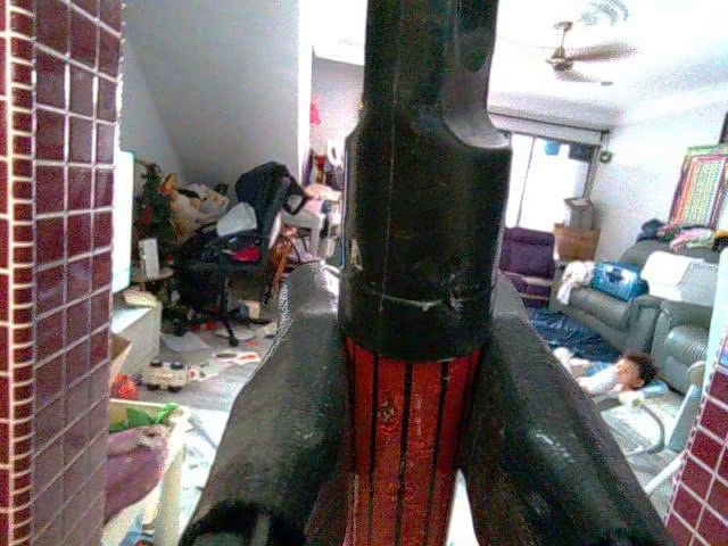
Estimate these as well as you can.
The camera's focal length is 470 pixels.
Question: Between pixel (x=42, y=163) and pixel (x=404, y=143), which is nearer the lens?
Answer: pixel (x=404, y=143)

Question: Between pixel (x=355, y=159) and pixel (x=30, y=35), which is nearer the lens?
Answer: pixel (x=355, y=159)

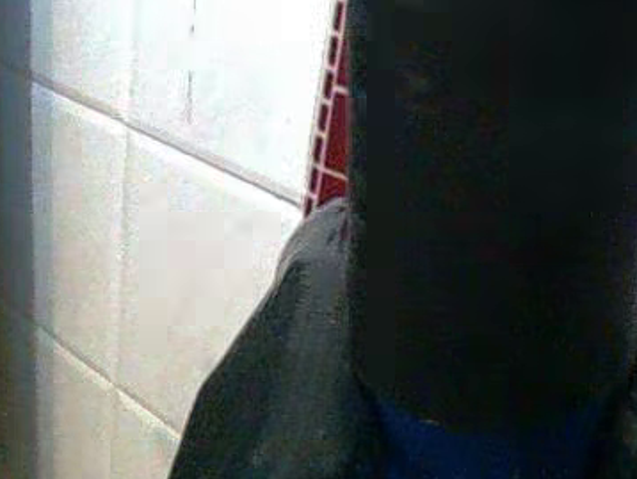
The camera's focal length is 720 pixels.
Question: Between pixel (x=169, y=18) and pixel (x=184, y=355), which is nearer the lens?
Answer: pixel (x=169, y=18)

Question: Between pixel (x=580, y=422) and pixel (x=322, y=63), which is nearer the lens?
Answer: pixel (x=580, y=422)

